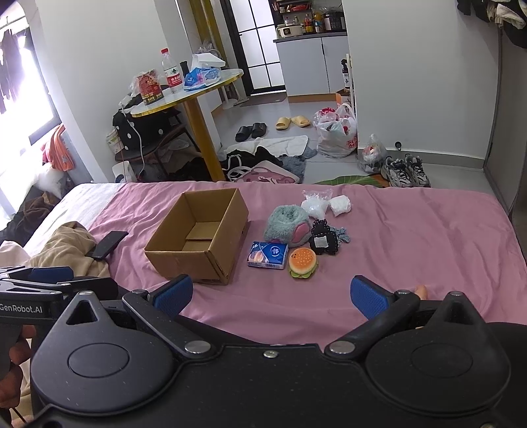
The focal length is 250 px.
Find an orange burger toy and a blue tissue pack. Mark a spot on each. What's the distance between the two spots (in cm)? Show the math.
Orange burger toy: pixel (302, 260), depth: about 41.5 cm
Blue tissue pack: pixel (266, 254), depth: about 45.0 cm
Gap across the image: about 6.4 cm
Depth gap = 45.0 - 41.5 = 3.5 cm
Distance = sqrt(gap across the image^2 + depth gap^2) = sqrt(6.4^2 + 3.5^2) = 7.3 cm
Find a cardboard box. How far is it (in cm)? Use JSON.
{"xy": [196, 241], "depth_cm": 54.5}
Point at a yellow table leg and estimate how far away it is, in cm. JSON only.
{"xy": [193, 109], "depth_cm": 101.9}
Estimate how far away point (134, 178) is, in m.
1.315
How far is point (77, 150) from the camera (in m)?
1.295
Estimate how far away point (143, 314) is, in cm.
6.9
